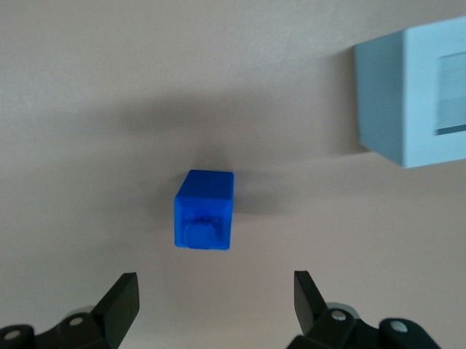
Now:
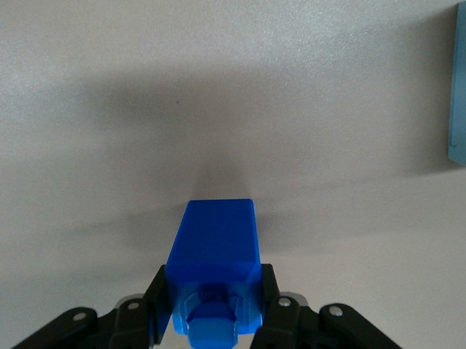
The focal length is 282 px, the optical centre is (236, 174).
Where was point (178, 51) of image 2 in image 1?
[179, 69]
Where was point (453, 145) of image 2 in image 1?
[360, 134]
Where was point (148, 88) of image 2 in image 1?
[159, 92]
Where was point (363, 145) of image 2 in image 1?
[302, 133]
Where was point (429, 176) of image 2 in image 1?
[349, 156]
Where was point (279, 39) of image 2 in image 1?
[244, 63]
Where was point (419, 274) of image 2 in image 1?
[348, 230]
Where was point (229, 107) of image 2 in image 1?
[212, 106]
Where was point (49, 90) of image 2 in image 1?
[94, 92]
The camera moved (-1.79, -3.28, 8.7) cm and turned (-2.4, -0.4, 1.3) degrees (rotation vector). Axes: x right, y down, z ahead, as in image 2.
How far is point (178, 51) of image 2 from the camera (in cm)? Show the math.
Same point in image 1: (179, 69)
Lens distortion: small
Corrected for the turn = (179, 69) rotated by (2.4, 0.4, -1.3) degrees = (178, 57)
Shift in y = 57 - 51 = 6 px, too small to triangulate
Estimated depth ~ 16.1 cm
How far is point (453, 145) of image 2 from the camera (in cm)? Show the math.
Same point in image 1: (360, 134)
Lens distortion: small
Corrected for the turn = (360, 134) rotated by (2.4, 0.4, -1.3) degrees = (362, 119)
Shift in x = 362 - 453 = -91 px
Pixels from centre = 362 - 236 = 126 px
Depth = (focal length * move right - pixels from centre * move ahead) / shift = (282 * (-1.79) - 126 * 8.7) / (-91) = (-504.78 - 1096.2) / (-91) = -1600.98 / (-91) = 17.6 cm
